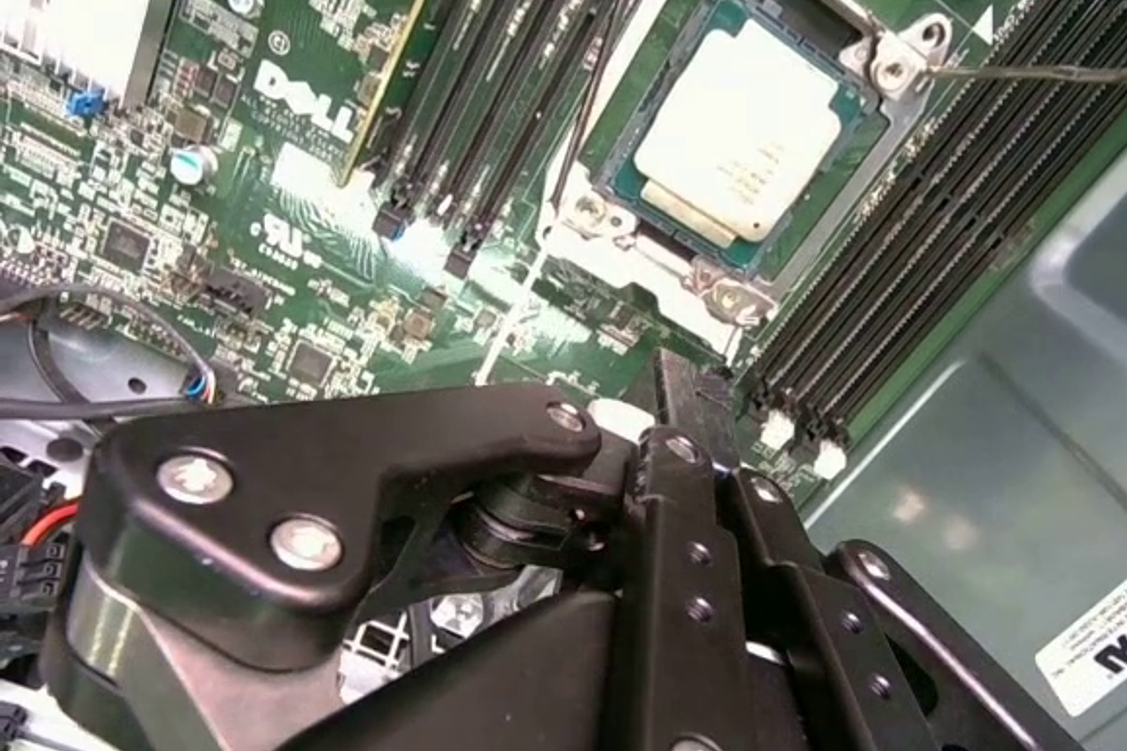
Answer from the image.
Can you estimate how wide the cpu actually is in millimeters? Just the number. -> 42
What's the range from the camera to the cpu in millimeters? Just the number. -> 197
